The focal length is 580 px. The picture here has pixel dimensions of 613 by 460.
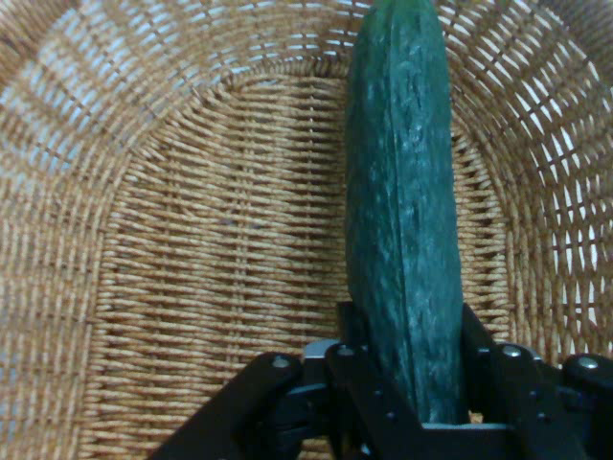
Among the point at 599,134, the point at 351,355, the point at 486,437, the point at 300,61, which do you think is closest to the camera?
the point at 486,437

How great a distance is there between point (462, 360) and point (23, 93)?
0.619 feet

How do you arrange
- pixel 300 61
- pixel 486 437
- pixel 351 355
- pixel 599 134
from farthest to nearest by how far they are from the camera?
pixel 300 61
pixel 599 134
pixel 351 355
pixel 486 437

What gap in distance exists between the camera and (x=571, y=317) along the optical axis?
22.2 cm

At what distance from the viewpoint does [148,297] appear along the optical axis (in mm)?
247

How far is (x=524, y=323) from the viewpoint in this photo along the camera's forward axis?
0.23m

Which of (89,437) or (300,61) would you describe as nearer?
(89,437)

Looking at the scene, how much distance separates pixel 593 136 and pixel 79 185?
0.21m

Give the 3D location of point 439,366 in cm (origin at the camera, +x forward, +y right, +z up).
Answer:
(14.5, 3.3, -3.4)

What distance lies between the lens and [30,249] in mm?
234

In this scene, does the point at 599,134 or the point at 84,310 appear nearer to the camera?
the point at 599,134

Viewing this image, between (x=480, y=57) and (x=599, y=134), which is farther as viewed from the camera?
(x=480, y=57)

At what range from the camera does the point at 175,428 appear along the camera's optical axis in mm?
234

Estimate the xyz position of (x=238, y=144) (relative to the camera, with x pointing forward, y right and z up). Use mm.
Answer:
(264, -31, 39)

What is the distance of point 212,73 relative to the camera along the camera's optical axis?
26.8cm

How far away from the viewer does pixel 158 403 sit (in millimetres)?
234

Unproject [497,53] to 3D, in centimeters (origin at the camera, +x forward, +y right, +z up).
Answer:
(23.9, 7.8, 7.2)

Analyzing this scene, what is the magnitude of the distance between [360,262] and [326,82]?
0.433ft

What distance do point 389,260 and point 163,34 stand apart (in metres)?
0.16

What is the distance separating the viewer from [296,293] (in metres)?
0.25

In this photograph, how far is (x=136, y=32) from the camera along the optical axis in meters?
0.25

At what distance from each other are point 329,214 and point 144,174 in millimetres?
85

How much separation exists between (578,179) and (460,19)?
3.17 inches
